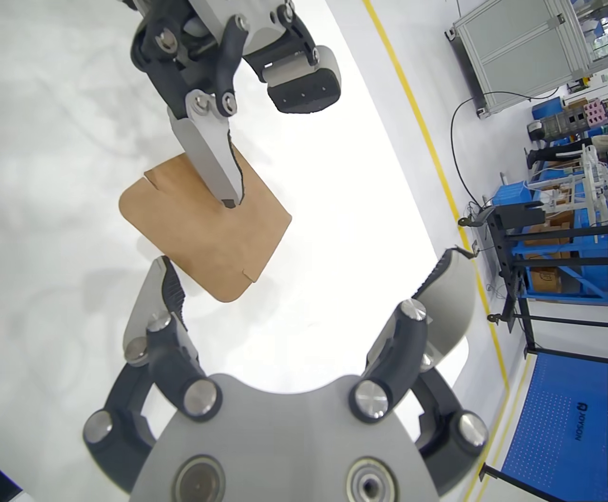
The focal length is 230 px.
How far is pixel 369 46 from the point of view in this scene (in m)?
1.45

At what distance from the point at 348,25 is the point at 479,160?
1828mm

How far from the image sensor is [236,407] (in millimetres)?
58

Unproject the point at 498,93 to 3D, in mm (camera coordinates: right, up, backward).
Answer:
(2136, 1554, -2150)

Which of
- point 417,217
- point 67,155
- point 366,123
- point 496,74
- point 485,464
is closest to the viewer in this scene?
point 67,155

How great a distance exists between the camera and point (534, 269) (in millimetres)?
2166

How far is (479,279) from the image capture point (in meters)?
1.98

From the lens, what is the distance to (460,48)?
7.463 ft

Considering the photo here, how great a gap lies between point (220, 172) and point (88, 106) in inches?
7.28

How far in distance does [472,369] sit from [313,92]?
2.52 meters

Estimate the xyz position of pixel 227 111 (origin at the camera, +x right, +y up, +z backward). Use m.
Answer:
(-0.030, 0.060, -0.104)

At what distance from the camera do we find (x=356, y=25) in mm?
1401

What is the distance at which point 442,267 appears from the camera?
84 mm

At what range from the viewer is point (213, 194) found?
0.430 ft

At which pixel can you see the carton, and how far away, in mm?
[190, 237], 127 mm

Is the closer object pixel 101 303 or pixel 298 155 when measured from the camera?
pixel 101 303

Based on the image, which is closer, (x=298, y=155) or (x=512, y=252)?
(x=298, y=155)
